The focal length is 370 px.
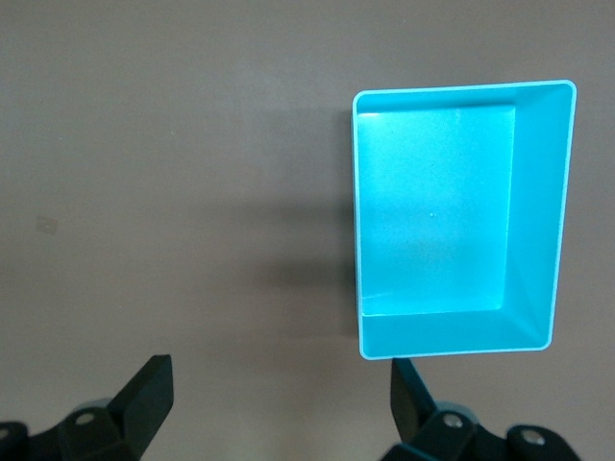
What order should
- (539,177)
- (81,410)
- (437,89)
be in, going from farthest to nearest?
(539,177), (437,89), (81,410)

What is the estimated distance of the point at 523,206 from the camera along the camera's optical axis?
0.493m

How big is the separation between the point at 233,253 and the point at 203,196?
0.297 feet

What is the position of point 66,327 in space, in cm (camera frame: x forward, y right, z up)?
(55.9, -36.9, -14.4)

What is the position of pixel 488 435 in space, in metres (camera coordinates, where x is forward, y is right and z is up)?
(0.106, 0.052, -0.059)

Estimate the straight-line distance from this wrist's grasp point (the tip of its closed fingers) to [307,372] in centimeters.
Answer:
44.2

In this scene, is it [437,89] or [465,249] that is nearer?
[437,89]

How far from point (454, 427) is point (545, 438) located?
22 millimetres

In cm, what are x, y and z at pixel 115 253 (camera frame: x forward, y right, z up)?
(53.4, -28.1, -3.0)

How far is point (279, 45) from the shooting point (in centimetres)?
47.8

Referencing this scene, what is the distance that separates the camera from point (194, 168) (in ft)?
1.675

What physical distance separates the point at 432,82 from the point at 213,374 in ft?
1.740

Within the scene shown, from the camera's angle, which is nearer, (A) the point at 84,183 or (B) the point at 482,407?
(A) the point at 84,183

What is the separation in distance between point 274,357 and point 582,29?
61.8 cm

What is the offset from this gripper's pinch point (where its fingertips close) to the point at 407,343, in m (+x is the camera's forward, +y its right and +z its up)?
(0.319, 0.138, -0.085)

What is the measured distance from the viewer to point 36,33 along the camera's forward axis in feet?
1.552

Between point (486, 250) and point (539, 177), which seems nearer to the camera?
point (539, 177)

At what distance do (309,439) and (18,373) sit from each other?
0.469 metres

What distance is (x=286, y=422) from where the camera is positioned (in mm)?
596

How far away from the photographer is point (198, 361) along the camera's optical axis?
572 mm

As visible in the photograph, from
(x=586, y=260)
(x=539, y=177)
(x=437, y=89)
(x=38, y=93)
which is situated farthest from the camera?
(x=586, y=260)

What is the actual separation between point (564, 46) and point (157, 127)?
0.548 metres

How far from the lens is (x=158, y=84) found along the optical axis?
1.598 ft

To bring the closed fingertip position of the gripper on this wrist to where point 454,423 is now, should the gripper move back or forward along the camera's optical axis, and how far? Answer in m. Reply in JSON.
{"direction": "back", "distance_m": 0.061}

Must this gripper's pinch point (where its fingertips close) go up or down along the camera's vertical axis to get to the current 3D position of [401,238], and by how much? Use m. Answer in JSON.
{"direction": "up", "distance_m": 0.050}

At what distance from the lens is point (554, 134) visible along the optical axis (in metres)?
0.425

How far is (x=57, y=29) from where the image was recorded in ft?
1.549
